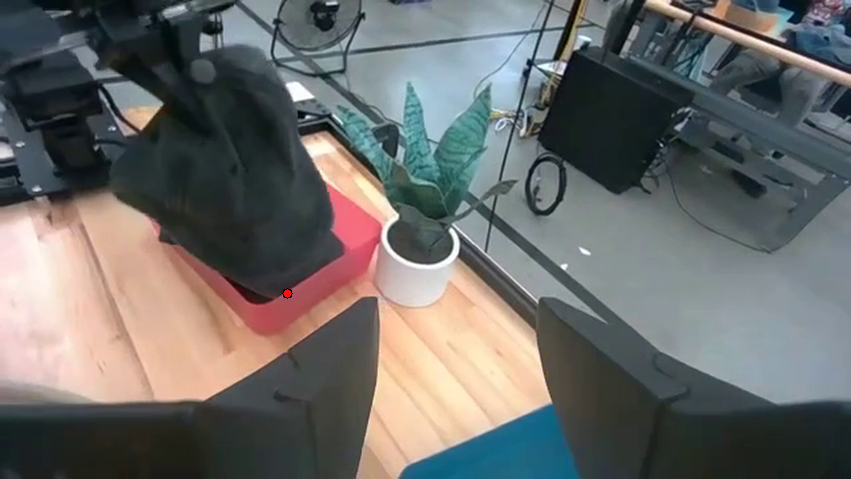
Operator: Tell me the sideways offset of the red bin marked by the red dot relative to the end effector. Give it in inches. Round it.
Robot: 6 inches to the left
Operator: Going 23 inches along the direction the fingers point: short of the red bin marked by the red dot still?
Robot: no
